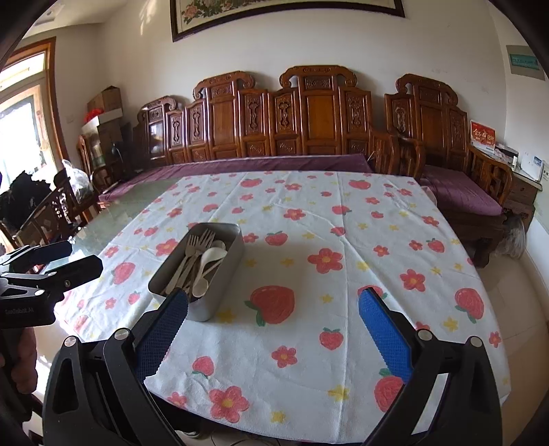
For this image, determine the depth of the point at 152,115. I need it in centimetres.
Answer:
150.0
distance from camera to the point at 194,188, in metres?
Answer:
0.784
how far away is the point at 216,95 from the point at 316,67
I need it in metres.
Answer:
0.762
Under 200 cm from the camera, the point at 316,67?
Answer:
yep
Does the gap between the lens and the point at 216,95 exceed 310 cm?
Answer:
nope
